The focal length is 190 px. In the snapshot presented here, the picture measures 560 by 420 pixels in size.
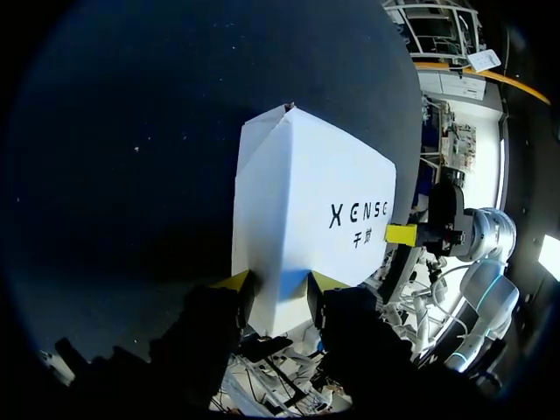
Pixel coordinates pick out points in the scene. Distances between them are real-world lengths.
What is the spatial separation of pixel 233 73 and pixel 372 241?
200 mm

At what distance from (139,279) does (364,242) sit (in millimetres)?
189

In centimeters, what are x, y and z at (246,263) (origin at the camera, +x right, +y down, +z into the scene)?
(-2.2, 3.6, 11.0)

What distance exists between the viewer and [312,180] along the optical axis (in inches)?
3.76

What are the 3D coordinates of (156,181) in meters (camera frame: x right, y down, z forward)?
(-0.068, -0.013, 0.083)

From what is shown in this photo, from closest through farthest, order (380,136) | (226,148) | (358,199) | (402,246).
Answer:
(226,148), (358,199), (380,136), (402,246)

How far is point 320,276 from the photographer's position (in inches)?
3.94

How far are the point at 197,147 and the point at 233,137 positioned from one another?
0.024m

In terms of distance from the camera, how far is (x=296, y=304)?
0.355ft

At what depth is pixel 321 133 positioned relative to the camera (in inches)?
3.71

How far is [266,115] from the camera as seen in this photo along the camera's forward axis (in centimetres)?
8.8

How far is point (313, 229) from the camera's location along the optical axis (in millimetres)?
104

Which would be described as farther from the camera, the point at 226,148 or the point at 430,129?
the point at 430,129

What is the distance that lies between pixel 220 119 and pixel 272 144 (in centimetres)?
4.0

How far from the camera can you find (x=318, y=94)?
14.0 centimetres

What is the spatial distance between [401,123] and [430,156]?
4.275 m

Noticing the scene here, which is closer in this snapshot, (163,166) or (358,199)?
(163,166)

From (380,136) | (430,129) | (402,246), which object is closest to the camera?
(380,136)

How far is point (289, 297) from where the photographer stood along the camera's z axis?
10.2 centimetres

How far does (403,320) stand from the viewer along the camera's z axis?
59.28 inches

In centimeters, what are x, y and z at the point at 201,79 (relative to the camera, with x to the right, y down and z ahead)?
(-4.6, -7.3, 8.2)

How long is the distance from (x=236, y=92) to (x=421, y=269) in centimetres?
469.4

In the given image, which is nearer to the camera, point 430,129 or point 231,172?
point 231,172
